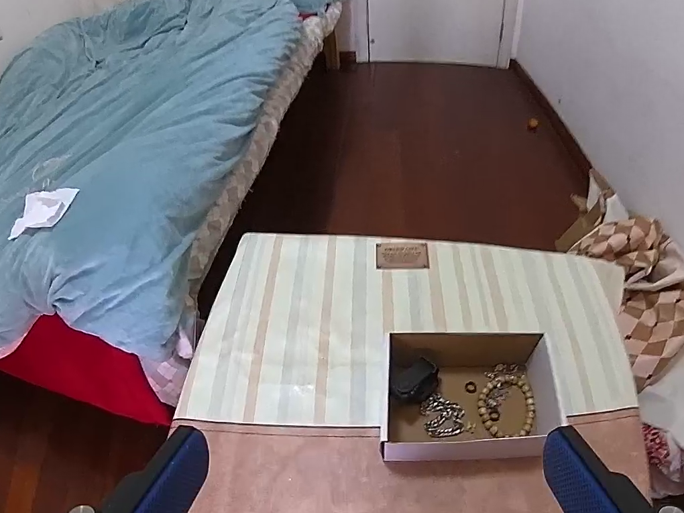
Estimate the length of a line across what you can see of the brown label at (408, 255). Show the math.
Actual size ≈ 7.4 cm
Edges: (376, 255), (428, 255)
Apparent size = 428 − 376 = 52 px
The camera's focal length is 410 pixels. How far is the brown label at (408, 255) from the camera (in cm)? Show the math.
Depth = focal length × actual size ÷ apparent size = 410 × 7.4 ÷ 52 = 58.3 cm
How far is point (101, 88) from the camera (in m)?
0.907
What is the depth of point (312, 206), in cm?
134.9
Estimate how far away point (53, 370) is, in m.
0.621
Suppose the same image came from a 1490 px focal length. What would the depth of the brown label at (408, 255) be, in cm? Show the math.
Depth = focal length × actual size ÷ apparent size = 1490 × 7.4 ÷ 52 = 212.0 cm
